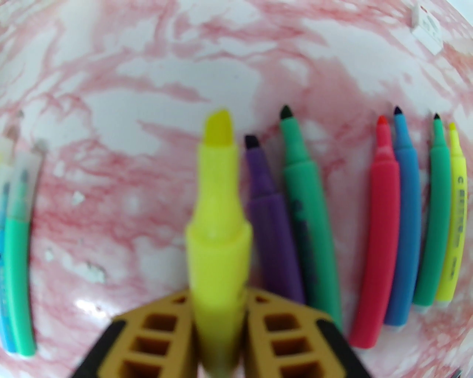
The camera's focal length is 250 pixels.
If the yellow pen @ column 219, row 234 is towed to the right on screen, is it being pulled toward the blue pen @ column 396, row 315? yes
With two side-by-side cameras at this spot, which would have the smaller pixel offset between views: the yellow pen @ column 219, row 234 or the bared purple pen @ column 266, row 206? the bared purple pen
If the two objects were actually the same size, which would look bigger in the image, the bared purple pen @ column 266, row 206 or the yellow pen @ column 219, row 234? the yellow pen
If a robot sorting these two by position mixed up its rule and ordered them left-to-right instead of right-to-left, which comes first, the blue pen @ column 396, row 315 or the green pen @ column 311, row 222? the green pen
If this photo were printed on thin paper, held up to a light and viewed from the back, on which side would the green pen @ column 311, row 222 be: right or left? left
